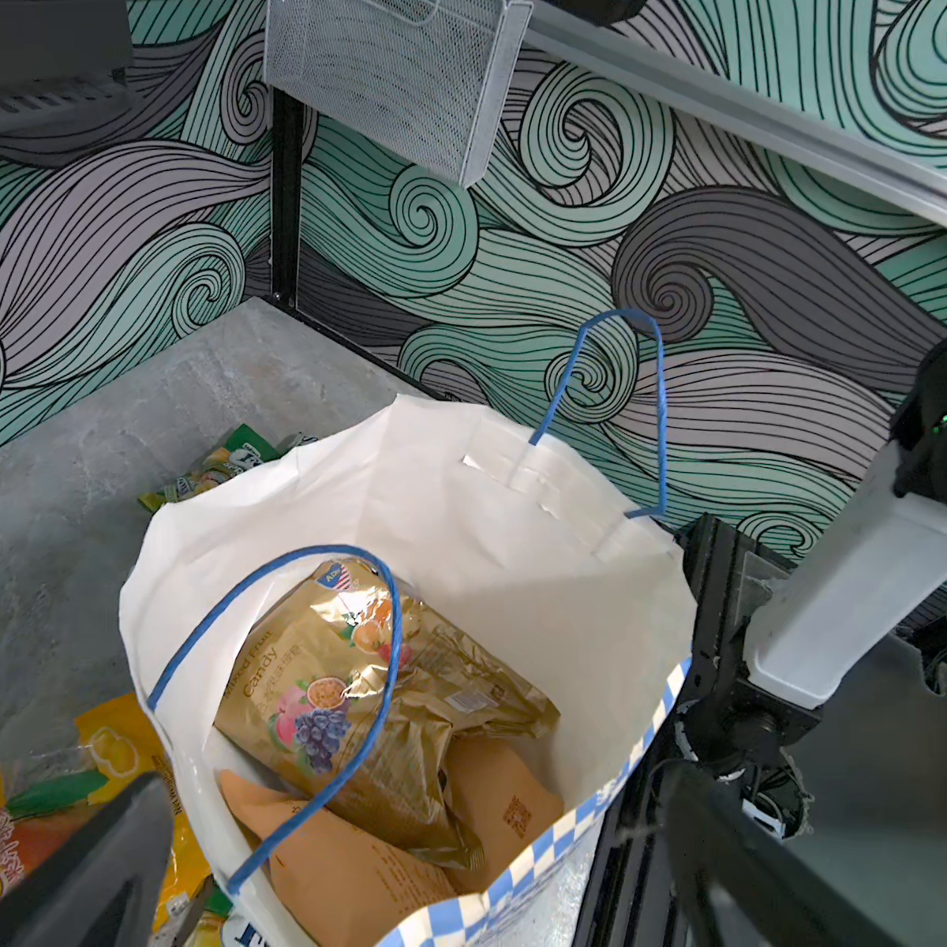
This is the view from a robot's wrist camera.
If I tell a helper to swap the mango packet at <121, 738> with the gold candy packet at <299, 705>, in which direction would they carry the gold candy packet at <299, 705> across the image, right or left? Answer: left
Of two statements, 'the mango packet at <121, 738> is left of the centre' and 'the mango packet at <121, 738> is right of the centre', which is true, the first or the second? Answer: the first
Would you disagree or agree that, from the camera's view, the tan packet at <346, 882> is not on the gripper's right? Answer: agree
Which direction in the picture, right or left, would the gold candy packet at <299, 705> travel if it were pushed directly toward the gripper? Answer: right
